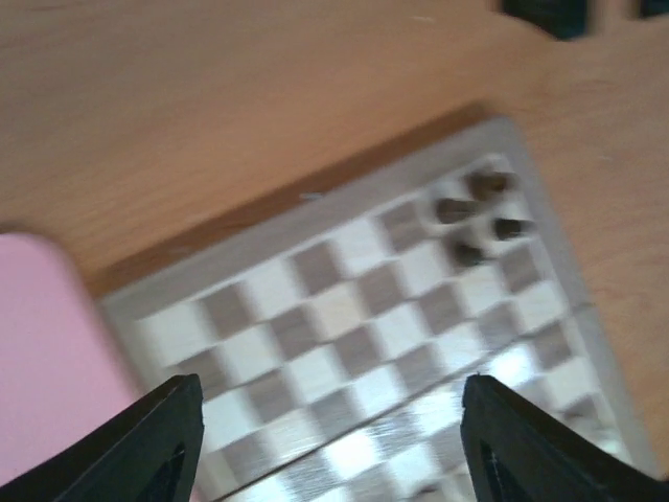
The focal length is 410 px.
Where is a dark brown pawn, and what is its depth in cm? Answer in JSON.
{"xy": [486, 187], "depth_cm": 26.6}
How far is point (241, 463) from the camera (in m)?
0.25
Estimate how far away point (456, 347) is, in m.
0.27
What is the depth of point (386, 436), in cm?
26.2
